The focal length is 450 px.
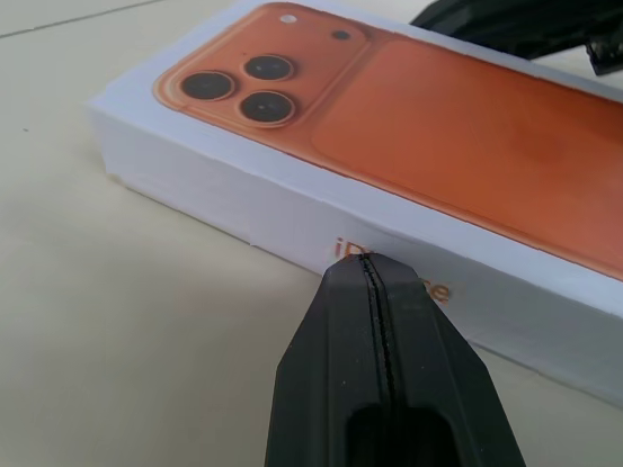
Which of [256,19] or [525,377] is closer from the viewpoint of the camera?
[525,377]

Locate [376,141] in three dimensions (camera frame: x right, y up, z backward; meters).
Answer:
(0.016, 0.022, -0.108)

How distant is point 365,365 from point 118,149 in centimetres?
9.1

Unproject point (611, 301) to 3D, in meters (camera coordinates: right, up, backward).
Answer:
(0.057, -0.013, -0.083)

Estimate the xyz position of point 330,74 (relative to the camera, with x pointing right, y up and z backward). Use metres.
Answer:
(0.005, 0.045, -0.126)

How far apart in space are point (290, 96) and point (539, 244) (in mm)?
71

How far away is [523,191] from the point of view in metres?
0.100

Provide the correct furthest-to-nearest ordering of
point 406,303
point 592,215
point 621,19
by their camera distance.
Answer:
point 621,19
point 592,215
point 406,303

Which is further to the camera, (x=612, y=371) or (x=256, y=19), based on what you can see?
(x=256, y=19)

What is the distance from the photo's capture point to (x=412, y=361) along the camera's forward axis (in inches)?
2.43

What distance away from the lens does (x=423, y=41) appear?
0.144 m

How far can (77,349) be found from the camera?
0.096 metres

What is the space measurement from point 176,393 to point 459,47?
131 millimetres

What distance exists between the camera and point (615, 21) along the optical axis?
0.436 ft

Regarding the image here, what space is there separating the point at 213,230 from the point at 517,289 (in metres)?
0.079

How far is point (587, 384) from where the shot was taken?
0.324ft

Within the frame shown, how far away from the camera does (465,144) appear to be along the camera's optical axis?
110 mm

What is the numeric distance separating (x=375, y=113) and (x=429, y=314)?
6.2 cm

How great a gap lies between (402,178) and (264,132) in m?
0.035

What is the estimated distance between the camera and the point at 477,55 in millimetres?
140

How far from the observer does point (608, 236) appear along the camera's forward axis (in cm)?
9.3

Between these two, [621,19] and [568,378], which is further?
[621,19]

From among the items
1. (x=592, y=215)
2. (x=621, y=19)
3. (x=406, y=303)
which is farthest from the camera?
(x=621, y=19)
